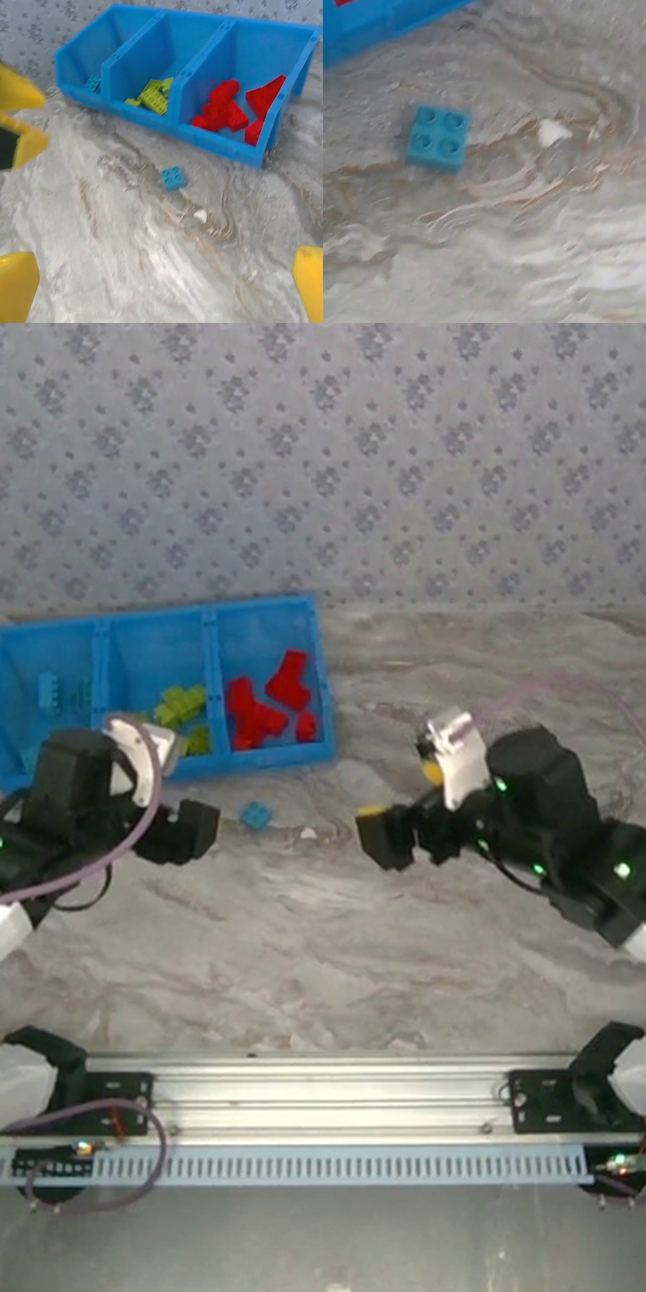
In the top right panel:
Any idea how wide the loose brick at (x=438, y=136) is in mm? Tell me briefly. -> 32 millimeters wide.
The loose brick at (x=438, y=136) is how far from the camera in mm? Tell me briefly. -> Roughly 297 millimeters from the viewpoint.
